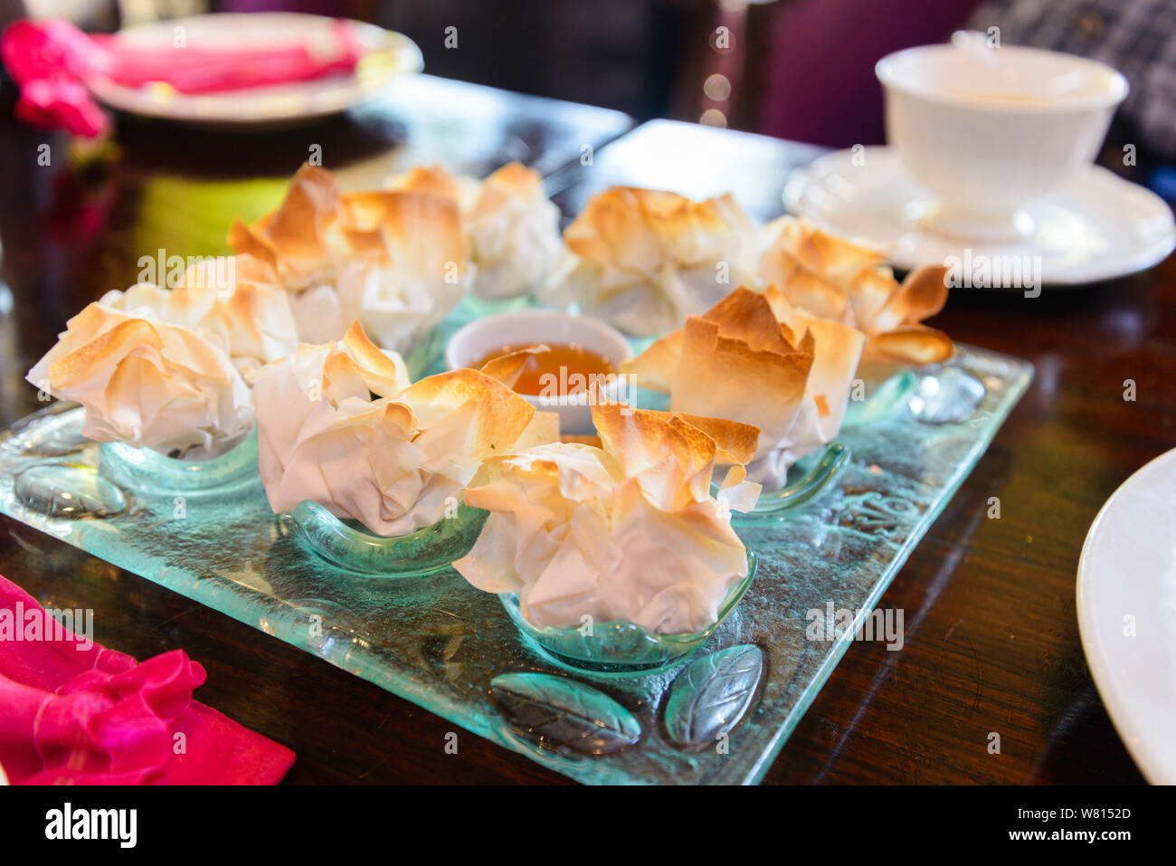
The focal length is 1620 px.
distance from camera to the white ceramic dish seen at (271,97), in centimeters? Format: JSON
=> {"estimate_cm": 82.5}
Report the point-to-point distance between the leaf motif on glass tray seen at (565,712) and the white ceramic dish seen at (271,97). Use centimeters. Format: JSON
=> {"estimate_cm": 49.3}
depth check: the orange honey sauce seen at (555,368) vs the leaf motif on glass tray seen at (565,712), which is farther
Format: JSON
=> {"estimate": "orange honey sauce"}
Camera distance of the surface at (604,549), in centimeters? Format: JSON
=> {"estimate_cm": 42.2}
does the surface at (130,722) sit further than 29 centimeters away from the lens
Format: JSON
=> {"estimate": true}
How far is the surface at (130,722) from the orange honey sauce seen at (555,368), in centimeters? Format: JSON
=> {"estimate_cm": 19.6}
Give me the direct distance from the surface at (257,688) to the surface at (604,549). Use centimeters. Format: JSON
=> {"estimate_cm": 10.6}
